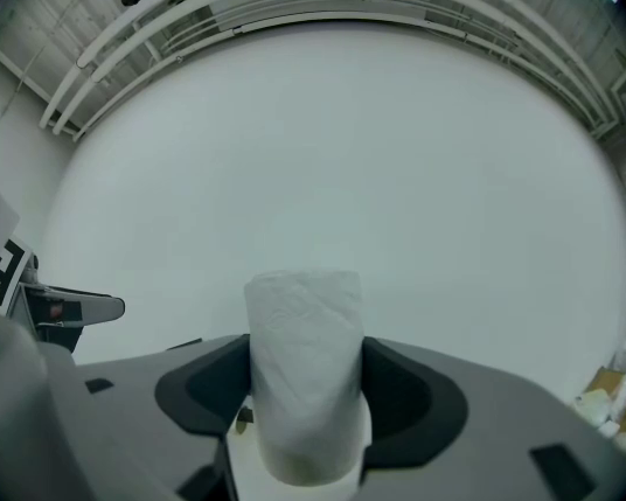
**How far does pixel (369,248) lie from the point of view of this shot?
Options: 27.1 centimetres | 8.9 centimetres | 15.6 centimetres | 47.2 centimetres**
27.1 centimetres

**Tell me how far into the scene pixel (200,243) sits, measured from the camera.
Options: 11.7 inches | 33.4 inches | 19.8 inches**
11.7 inches

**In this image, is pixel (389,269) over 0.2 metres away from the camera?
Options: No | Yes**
Yes

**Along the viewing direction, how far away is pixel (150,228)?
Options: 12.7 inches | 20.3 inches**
12.7 inches

